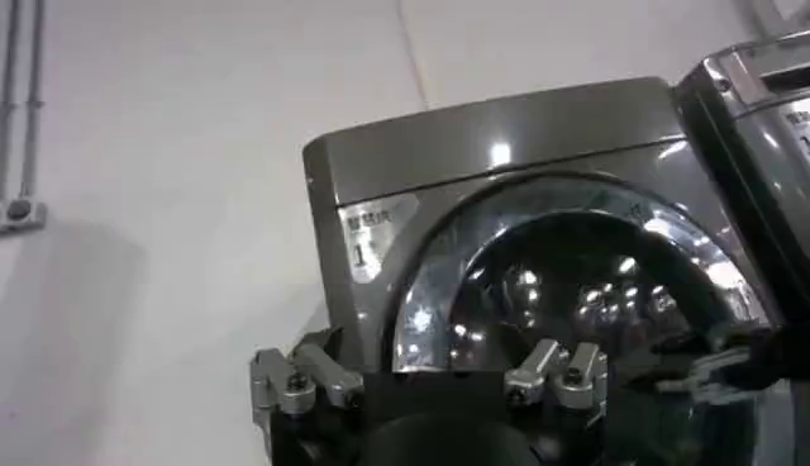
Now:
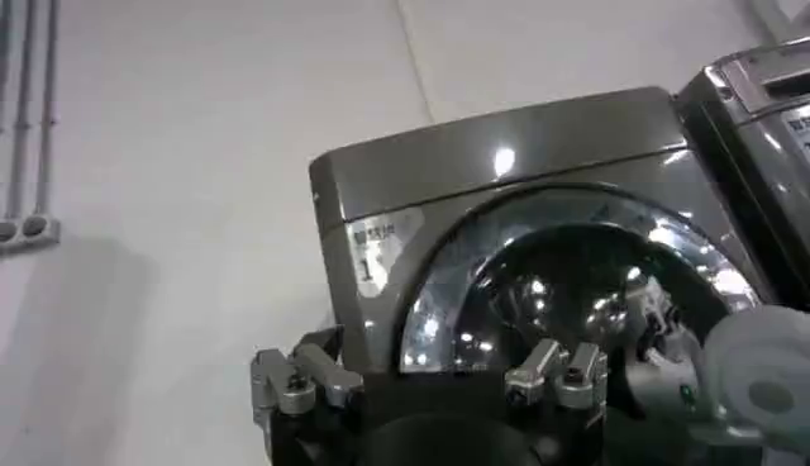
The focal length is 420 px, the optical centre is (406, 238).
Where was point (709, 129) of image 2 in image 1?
[706, 122]
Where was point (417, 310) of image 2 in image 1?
[409, 300]
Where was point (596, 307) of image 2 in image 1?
[589, 298]
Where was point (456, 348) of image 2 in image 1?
[449, 340]
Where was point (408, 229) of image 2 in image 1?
[402, 215]
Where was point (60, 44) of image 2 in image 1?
[47, 24]
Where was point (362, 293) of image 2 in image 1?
[355, 279]
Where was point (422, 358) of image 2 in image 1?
[413, 348]
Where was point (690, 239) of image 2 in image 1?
[686, 230]
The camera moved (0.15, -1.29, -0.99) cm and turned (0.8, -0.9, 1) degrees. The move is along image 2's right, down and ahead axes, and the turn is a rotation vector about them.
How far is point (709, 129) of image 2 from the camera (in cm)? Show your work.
In image 1: (706, 122)
Lens distortion: small
With the camera's turn undone = (706, 122) rotated by (-0.8, 0.9, -1) degrees = (713, 122)
Parallax in y = 122 − 129 = -7 px, too small to triangulate
Estimated depth ≈ 78.5 cm
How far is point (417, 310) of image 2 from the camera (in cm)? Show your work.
In image 1: (409, 300)
Lens distortion: small
With the camera's turn undone = (409, 300) rotated by (-0.8, 0.9, -1) degrees = (417, 306)
Parallax in y = 306 − 310 = -4 px, too small to triangulate
Estimated depth ≈ 62.2 cm
